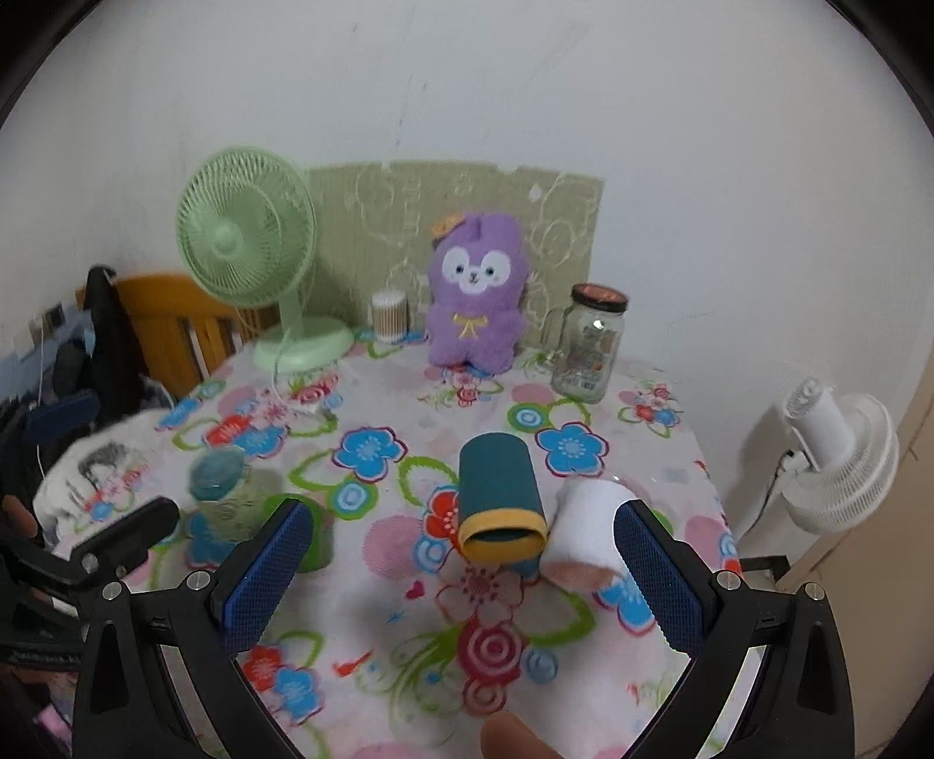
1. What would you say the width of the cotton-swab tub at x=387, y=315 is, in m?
about 0.060m
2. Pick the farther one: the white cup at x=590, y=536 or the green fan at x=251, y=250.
the green fan
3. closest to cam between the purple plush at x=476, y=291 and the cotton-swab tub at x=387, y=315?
the purple plush
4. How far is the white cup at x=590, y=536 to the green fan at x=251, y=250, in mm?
about 452mm
